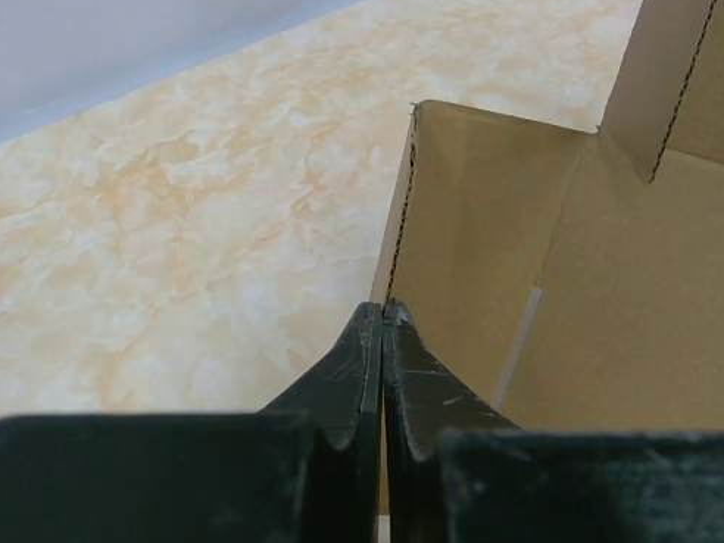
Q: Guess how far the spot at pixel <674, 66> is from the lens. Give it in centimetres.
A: around 17.4cm
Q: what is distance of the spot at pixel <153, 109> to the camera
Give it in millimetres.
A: around 428mm
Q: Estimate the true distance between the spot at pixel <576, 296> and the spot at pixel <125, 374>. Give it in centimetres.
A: around 23.6cm
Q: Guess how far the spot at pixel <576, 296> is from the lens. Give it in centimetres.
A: around 21.3cm
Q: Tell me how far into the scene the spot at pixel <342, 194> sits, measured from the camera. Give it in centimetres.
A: around 37.7cm
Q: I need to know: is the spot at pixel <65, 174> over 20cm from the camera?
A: yes
